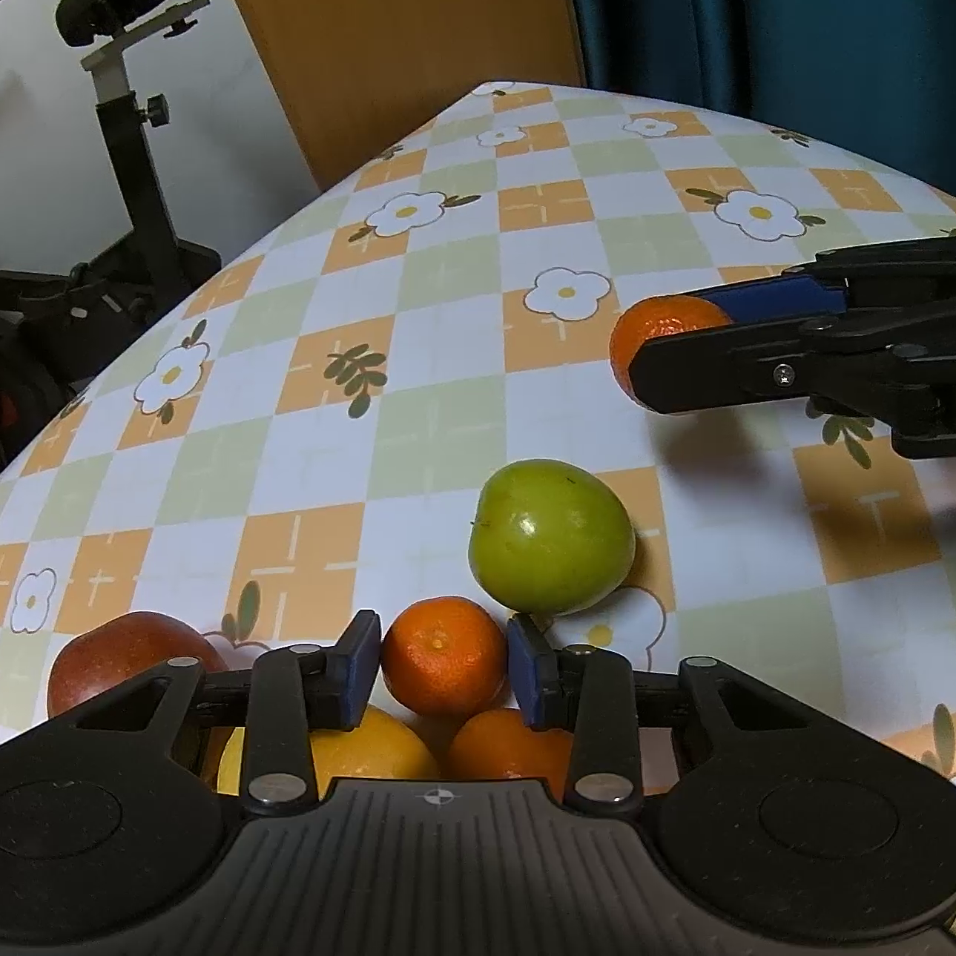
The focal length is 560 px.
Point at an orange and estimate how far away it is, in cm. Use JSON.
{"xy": [444, 656], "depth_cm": 13.8}
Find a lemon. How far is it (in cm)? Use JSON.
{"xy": [378, 750], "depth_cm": 12.1}
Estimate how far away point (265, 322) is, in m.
0.300
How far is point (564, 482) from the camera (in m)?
0.151
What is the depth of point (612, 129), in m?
0.337
